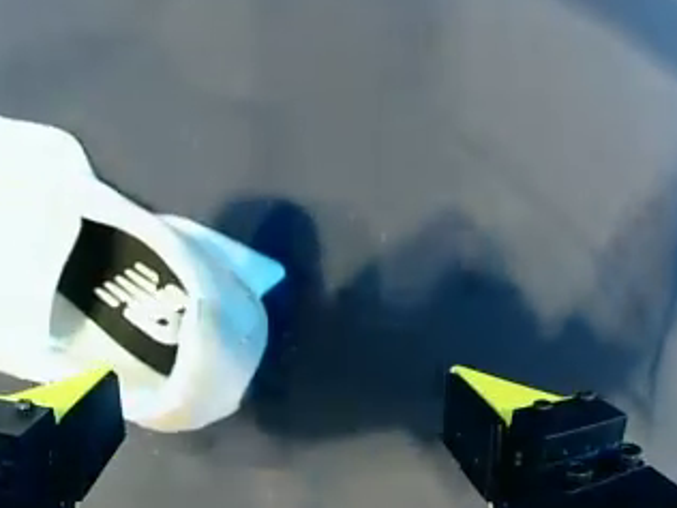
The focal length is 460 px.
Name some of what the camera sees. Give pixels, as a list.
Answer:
- shoe [41,264]

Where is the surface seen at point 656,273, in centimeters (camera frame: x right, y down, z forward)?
(23.6, 2.1, 27.5)

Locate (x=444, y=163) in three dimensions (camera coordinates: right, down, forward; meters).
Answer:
(0.064, -0.052, 0.263)

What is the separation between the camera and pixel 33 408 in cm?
7.0

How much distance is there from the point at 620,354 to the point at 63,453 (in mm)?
323

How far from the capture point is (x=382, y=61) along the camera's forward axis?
260 mm

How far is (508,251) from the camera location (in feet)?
0.869

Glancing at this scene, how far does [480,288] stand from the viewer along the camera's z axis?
10.36 inches

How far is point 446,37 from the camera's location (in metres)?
0.264

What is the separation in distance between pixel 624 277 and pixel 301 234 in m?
0.225

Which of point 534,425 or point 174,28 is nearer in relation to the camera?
point 534,425

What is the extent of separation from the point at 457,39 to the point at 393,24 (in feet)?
0.143

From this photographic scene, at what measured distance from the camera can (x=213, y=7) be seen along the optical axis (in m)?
0.252

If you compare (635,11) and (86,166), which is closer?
(86,166)

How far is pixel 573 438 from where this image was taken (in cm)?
7.1

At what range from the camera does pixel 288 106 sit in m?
0.256

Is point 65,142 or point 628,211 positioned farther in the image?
point 628,211

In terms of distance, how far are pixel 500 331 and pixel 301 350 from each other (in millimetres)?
120
